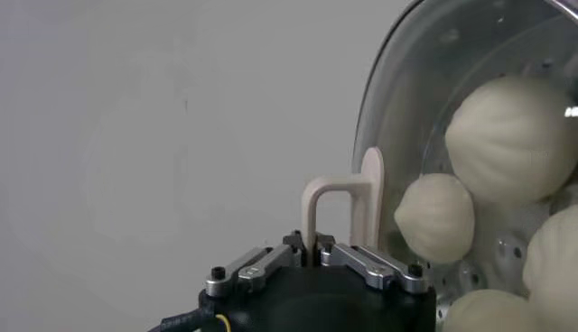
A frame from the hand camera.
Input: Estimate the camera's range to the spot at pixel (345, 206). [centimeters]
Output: 50 cm.
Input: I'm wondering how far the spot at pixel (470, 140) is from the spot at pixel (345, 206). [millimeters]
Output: 333 mm.
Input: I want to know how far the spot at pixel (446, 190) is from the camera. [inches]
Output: 9 in.
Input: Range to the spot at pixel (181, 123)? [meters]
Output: 0.48 m.
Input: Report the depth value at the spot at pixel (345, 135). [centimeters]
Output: 49 cm.
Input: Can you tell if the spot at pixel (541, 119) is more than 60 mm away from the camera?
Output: Yep.
